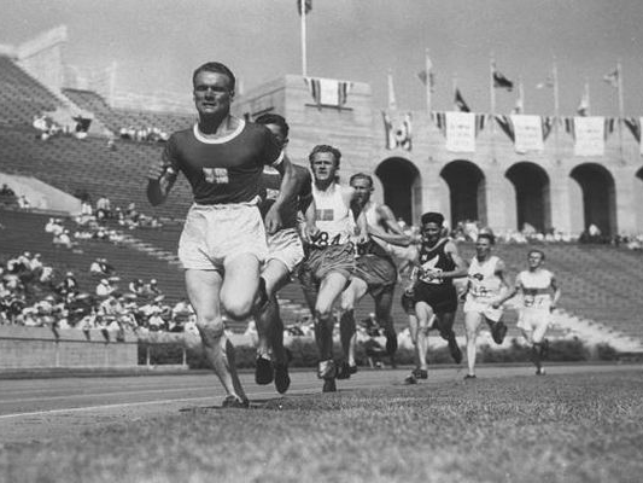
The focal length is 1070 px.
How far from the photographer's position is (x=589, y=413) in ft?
20.7

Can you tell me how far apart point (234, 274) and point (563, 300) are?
38303 mm

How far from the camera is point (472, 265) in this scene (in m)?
15.9

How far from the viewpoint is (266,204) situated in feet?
30.4

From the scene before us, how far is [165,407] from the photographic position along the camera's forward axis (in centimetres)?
895

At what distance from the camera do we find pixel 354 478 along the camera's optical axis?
3.51 m

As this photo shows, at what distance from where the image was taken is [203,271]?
24.2 feet

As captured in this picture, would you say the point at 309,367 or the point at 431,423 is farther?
the point at 309,367

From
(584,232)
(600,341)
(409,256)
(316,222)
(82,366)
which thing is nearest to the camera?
(316,222)

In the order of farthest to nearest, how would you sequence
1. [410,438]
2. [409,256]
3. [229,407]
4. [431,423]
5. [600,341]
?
1. [600,341]
2. [409,256]
3. [229,407]
4. [431,423]
5. [410,438]

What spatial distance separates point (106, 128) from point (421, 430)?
48.8 metres

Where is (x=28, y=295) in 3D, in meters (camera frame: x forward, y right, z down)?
(24.46, -6.65, 1.22)

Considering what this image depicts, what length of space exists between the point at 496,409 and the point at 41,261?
22949mm

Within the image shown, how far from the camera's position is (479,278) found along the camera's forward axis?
15.4 metres

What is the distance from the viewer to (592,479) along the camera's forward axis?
3.44 meters

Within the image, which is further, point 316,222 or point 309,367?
point 309,367

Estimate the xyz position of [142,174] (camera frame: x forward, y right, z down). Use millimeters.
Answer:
(42948, -7126, -2673)

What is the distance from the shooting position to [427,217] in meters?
14.0

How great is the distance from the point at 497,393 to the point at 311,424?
4.42m

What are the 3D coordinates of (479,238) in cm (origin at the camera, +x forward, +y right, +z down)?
(1534, 227, -4)

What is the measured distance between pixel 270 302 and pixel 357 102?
43249mm

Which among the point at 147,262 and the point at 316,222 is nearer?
the point at 316,222

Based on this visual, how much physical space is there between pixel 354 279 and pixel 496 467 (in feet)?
30.1
